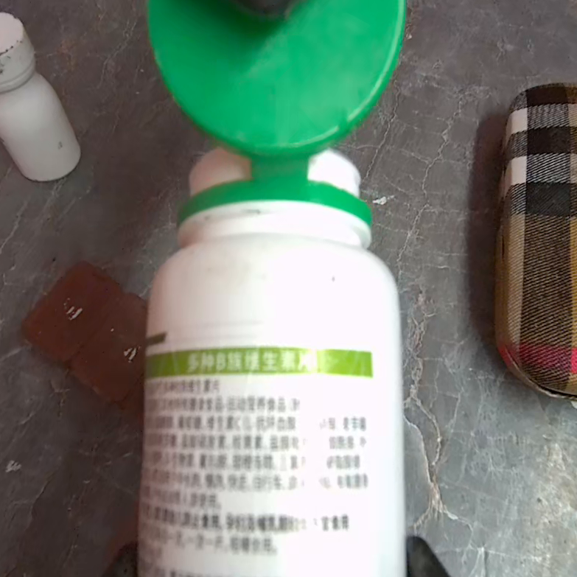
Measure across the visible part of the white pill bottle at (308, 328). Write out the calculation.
Actual size ≈ 4.5 cm
Opposite edges: (145, 325), (401, 331)
Apparent size = √((401 − 145)² + (331 − 325)²) = 256 px
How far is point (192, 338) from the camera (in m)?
0.080
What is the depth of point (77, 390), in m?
0.220
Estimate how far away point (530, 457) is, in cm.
20.4
